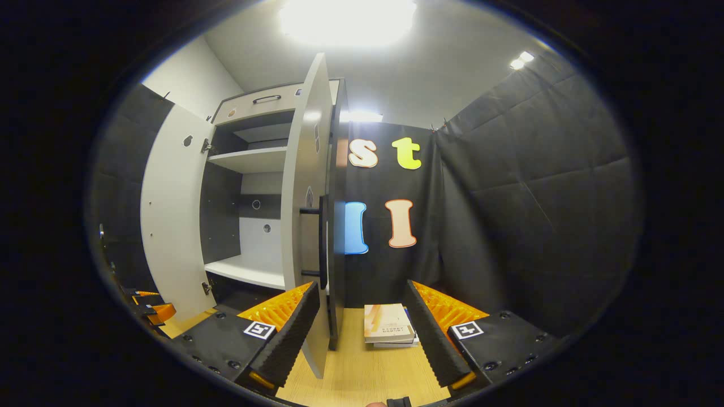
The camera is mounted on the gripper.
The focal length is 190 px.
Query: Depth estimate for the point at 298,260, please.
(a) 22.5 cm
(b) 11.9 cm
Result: a
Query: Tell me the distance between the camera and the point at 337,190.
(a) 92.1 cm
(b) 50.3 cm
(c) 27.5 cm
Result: b
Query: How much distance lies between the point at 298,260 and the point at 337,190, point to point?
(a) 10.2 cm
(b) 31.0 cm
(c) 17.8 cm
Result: b
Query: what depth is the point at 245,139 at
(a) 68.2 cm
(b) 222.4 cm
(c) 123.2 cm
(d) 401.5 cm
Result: a
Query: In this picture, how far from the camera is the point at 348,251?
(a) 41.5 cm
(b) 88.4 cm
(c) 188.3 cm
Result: b
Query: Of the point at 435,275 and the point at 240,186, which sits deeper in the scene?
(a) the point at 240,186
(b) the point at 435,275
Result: b
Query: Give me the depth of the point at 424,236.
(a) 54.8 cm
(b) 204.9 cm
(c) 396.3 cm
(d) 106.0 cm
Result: d
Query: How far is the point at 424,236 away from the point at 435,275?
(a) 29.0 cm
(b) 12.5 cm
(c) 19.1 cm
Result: a
